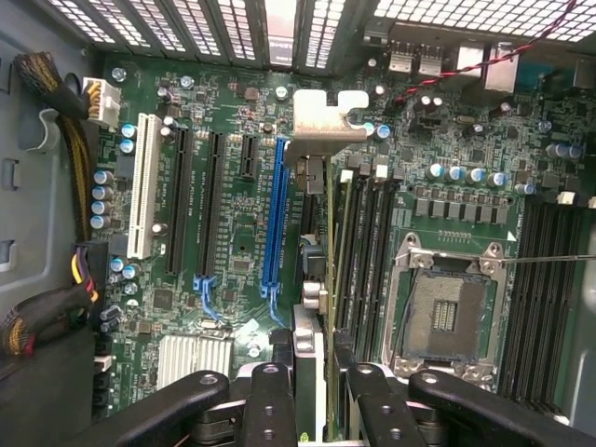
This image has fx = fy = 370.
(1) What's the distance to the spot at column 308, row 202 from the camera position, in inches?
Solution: Maybe 9.0 inches.
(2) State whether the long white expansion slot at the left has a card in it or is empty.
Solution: The long white slot is empty.
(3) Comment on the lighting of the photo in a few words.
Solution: Fairly even, with bright vents at the top
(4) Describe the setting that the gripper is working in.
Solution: It is inside an open computer case with a green circuit board mounted in it.
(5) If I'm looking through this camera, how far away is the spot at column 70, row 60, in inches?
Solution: It's 8.0 inches away.
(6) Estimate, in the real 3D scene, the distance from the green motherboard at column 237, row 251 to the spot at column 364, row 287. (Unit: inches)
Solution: My estimate is 3.3 inches.
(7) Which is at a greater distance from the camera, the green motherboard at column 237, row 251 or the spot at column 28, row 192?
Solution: It would be the green motherboard at column 237, row 251.
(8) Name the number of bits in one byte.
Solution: Eight bits
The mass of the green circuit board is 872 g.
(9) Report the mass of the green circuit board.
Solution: The green circuit board has a mass of 872 g.
